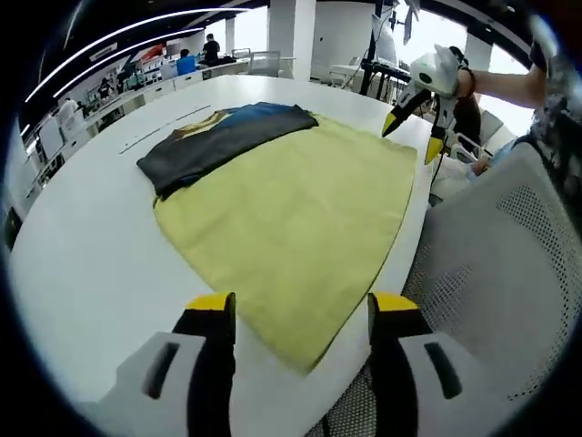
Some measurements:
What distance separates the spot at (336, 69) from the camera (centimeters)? About 175.3cm
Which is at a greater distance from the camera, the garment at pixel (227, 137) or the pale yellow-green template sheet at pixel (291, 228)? The garment
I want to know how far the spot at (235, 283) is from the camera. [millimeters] About 142mm
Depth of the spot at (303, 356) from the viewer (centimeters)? About 11.0cm
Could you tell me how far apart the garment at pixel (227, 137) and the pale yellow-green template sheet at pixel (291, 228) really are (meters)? About 0.214m
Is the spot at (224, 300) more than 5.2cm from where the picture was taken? Yes
